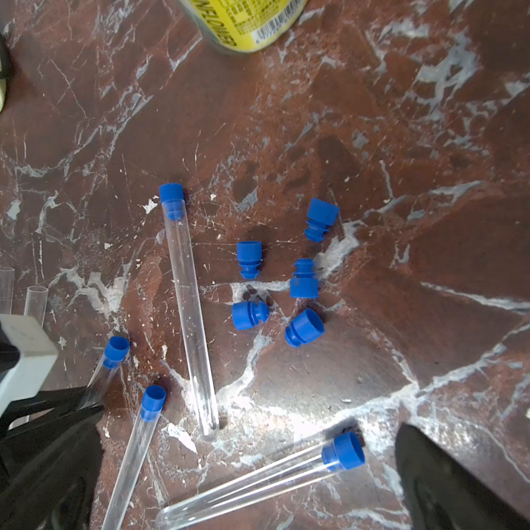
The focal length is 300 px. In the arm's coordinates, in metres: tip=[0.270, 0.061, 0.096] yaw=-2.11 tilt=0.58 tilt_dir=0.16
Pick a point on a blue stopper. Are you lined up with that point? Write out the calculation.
Blue stopper: at (306, 328)
Where the gripper would land: (306, 352)
Gap right in the image ≈ 0.004 m
Gap up in the image ≈ 0.017 m
Image right, in the arm's axes = (cos(yaw), sin(yaw)) = (cos(-2.11), sin(-2.11)) = (-0.513, -0.858)
Image up, in the arm's axes = (-sin(yaw), cos(yaw)) = (0.858, -0.513)
Move = gap right × image right + gap up × image up = 0.004 × (-0.513, -0.858) + 0.017 × (0.858, -0.513) = (0.013, -0.012) m
Target = tip + move = (0.270, 0.061) + (0.013, -0.012) = (0.283, 0.049) m
Distance to move = √(0.013² + (-0.012)²) = 0.018 m
Lined up (within 0.02 m)? 0.018 < 0.02, so yes
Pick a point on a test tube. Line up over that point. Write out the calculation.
Test tube: at (171, 194)
Where the gripper would land: (306, 352)
Gap right in the image ≈ -0.086 m
Gap up in the image ≈ 0.092 m
Image right, in the arm's axes = (cos(yaw), sin(yaw)) = (cos(-2.11), sin(-2.11)) = (-0.513, -0.858)
Image up, in the arm's axes = (-sin(yaw), cos(yaw)) = (0.858, -0.513)
Move = gap right × image right + gap up × image up = -0.086 × (-0.513, -0.858) + 0.092 × (0.858, -0.513) = (0.123, 0.027) m
Target = tip + move = (0.270, 0.061) + (0.123, 0.027) = (0.393, 0.088) m
Distance to move = √(0.123² + 0.027²) = 0.126 m
Lined up before the move (within 0.02 m)? 0.126 ≥ 0.02, so no
